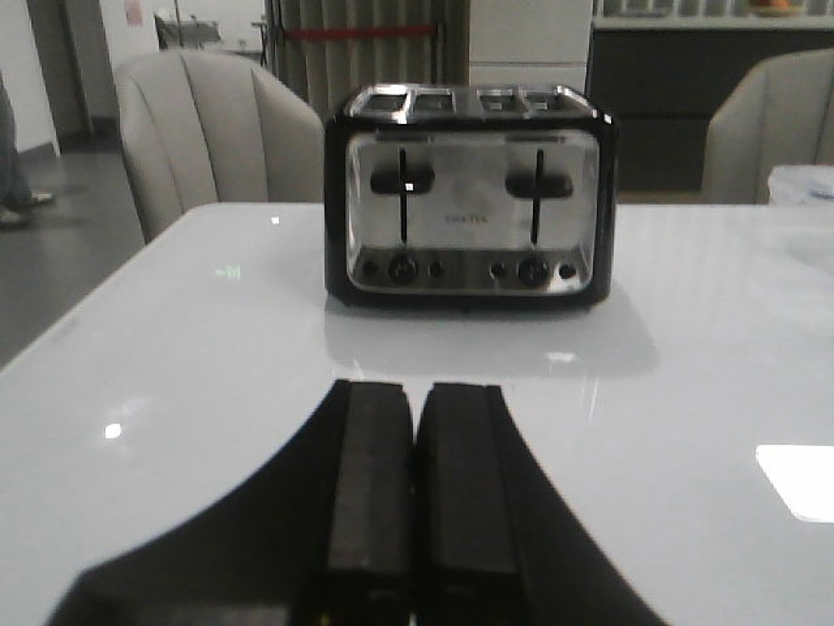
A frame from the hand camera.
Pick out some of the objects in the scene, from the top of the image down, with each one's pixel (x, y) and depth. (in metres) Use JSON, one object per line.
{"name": "beige upholstered chair", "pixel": [782, 111], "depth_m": 1.586}
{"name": "beige upholstered chair", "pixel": [197, 127], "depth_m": 1.441}
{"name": "silver and black toaster", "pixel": [467, 193], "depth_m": 0.550}

